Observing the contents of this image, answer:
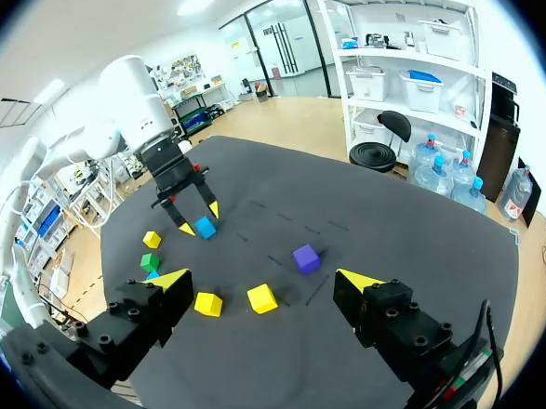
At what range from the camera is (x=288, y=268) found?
303mm

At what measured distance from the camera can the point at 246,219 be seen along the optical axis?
40.9 cm

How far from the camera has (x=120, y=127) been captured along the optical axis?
246 millimetres

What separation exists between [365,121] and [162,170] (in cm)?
161.7

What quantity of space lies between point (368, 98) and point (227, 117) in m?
3.40

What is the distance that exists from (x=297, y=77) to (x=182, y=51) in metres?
2.79

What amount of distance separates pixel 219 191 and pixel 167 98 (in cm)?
443.0

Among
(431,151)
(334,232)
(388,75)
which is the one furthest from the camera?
(388,75)

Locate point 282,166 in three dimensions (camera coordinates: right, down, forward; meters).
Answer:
(0.025, -0.101, 0.520)

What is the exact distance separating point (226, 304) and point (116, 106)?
0.38 m

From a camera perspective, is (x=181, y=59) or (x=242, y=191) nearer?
(x=242, y=191)

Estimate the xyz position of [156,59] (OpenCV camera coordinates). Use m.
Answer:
(-2.580, -3.258, 2.889)

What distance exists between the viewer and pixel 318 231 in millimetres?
339

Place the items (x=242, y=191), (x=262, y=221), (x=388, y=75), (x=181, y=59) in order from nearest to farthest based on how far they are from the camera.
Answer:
(x=262, y=221) < (x=242, y=191) < (x=388, y=75) < (x=181, y=59)

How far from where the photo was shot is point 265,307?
24.5cm

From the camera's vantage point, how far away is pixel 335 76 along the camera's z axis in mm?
2935

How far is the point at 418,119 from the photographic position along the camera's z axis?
4.489ft

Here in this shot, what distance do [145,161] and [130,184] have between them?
3.67 meters

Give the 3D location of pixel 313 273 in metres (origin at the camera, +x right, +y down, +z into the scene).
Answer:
(0.063, 0.106, 0.284)

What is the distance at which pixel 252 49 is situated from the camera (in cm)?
351.8

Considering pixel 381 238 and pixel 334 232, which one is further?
pixel 334 232

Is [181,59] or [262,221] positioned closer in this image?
[262,221]

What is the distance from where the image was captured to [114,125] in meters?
0.25
